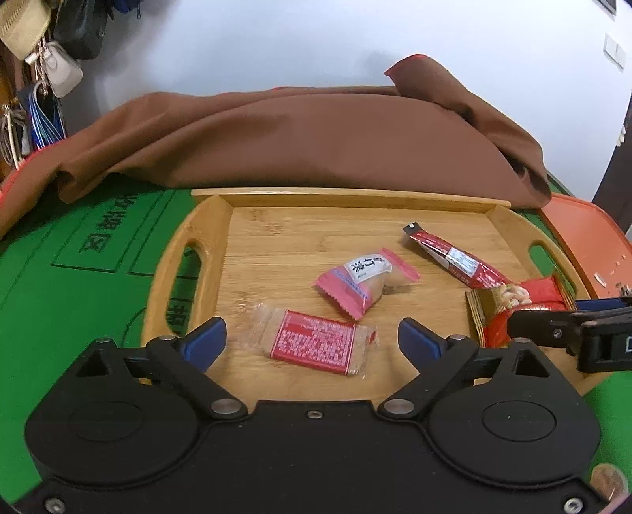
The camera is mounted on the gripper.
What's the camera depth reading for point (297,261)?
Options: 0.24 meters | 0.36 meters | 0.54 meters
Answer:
0.24 meters
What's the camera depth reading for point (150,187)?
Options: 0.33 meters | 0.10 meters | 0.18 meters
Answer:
0.33 meters
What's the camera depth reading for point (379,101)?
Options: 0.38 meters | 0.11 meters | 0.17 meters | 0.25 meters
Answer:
0.38 meters
